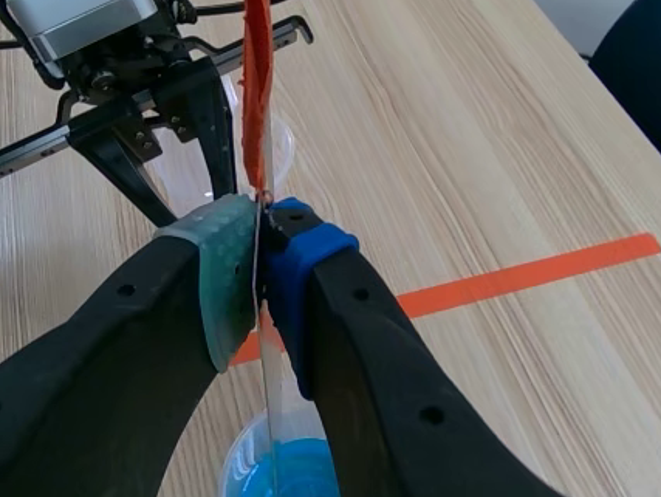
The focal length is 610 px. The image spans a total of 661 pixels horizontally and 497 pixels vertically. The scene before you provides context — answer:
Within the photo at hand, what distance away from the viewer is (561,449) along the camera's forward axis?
1.316 feet

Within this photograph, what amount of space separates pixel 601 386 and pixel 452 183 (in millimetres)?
193

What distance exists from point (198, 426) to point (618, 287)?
0.326m

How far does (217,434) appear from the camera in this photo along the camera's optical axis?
389 mm

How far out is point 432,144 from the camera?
1.759ft

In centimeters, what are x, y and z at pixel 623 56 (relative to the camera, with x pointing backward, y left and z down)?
(-70.0, -34.4, -22.6)

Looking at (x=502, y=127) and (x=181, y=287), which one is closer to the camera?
(x=181, y=287)

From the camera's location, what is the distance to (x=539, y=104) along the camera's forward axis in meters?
0.574

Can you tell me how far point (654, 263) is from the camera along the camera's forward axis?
484 mm

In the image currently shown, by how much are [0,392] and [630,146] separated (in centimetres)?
58.8

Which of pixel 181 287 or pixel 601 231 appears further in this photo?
pixel 601 231

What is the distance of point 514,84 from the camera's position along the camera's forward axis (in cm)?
58.7

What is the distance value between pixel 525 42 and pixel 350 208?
11.56 inches

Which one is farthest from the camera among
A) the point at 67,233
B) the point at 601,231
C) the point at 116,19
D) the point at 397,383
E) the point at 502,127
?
the point at 502,127

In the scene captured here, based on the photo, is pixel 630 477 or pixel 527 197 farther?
pixel 527 197

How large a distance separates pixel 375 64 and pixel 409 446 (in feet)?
1.848

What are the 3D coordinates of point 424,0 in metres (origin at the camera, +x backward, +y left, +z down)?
(-0.651, -0.104, -0.273)

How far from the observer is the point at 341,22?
0.620m

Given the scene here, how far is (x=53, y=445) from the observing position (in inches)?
2.62

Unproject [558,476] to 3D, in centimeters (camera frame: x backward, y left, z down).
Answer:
(-39.2, -14.3, 14.3)

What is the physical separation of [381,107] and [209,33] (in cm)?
19.3

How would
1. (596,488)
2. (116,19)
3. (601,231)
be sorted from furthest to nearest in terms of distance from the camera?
(601,231) → (596,488) → (116,19)

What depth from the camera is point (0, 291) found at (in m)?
0.429
